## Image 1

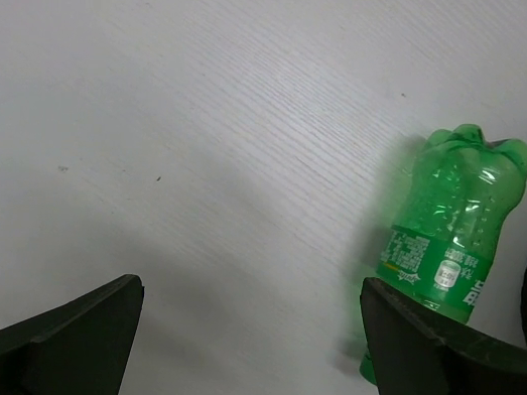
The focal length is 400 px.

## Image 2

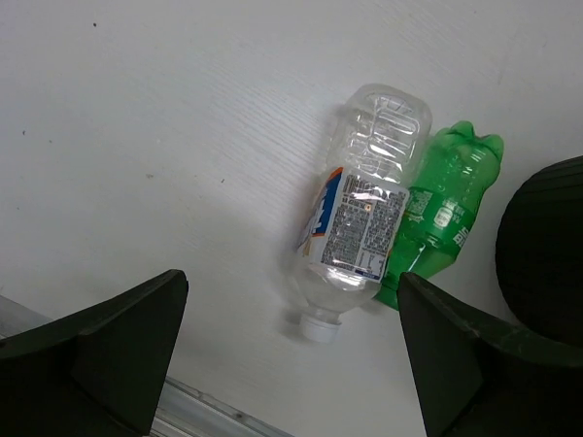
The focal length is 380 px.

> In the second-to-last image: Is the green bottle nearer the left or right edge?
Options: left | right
right
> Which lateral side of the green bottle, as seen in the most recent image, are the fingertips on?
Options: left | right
left
